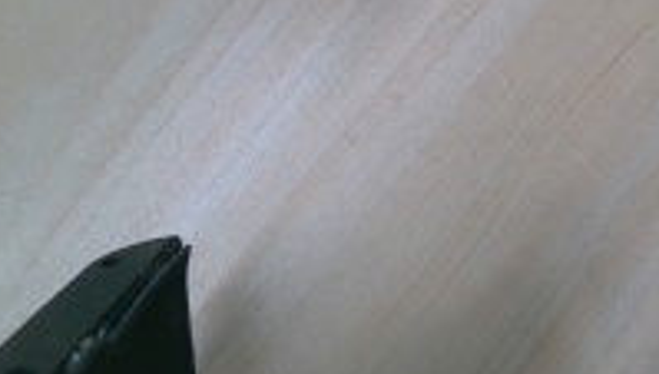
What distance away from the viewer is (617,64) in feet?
0.421

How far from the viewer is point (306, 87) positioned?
127mm

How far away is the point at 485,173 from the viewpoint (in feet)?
0.406

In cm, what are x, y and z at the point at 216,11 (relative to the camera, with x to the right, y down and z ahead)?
(-1.9, -3.1, 13.0)

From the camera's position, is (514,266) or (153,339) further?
(514,266)

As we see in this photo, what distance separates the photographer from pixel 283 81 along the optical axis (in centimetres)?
12.7

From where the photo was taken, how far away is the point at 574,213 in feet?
0.400

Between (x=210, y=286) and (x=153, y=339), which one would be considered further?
(x=210, y=286)

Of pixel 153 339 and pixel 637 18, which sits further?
pixel 637 18

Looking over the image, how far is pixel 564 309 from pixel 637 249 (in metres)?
0.017

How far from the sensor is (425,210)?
0.122 meters

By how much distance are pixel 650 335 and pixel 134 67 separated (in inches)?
3.93

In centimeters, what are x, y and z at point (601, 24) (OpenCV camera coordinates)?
(5.0, -3.0, 13.0)

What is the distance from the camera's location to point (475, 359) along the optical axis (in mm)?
116

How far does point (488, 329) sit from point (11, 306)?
78 mm

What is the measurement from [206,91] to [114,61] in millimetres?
17

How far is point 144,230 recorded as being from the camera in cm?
12.1

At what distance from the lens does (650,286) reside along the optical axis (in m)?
0.119

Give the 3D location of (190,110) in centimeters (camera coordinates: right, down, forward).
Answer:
(-2.3, -1.3, 12.6)
